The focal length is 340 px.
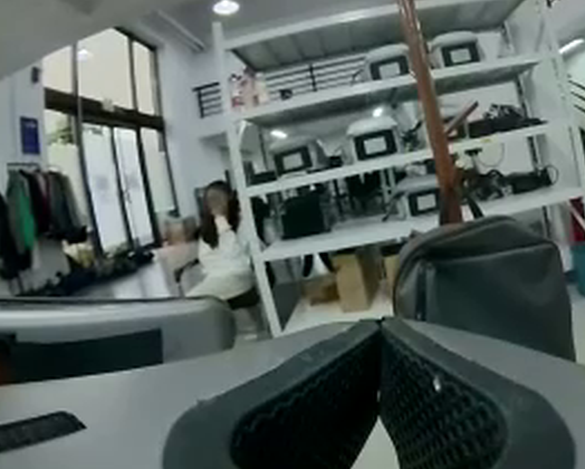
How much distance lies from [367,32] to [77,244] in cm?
459.5

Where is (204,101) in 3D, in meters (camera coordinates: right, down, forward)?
(-2.193, -3.043, 7.723)

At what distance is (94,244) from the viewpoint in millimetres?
5117

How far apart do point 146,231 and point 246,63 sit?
204.59 inches

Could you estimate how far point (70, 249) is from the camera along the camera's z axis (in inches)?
173.71

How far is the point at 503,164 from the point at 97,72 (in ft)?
20.673

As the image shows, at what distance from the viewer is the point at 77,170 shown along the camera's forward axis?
4872 mm

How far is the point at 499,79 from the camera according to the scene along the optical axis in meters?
1.675

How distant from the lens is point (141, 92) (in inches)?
260.36

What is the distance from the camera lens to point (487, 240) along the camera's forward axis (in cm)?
46.6

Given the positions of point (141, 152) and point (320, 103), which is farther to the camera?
point (141, 152)

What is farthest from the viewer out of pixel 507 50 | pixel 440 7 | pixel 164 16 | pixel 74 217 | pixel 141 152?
pixel 141 152

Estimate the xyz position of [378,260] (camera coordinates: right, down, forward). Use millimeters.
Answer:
(562, 182, 2228)

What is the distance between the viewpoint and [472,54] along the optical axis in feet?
4.886

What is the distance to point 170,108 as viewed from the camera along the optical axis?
7265mm

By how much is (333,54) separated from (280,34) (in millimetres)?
600

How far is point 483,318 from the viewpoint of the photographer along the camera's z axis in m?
0.477

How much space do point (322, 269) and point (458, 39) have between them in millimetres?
1721

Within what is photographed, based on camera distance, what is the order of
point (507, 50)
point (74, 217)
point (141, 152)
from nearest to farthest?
point (507, 50) → point (74, 217) → point (141, 152)

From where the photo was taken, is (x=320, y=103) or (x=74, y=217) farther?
(x=74, y=217)

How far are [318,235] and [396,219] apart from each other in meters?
0.464

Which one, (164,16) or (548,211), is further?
(164,16)

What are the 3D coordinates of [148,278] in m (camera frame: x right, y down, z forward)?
(-1.779, 0.565, 4.290)
